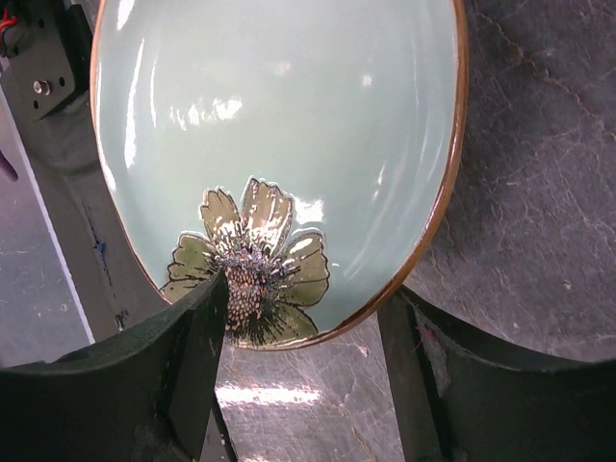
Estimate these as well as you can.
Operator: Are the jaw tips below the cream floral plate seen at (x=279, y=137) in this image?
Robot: Yep.
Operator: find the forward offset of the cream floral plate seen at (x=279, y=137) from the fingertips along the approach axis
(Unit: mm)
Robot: 49 mm forward.
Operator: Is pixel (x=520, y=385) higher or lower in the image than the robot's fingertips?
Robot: Lower.
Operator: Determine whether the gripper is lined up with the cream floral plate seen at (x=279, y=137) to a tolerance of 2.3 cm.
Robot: nope
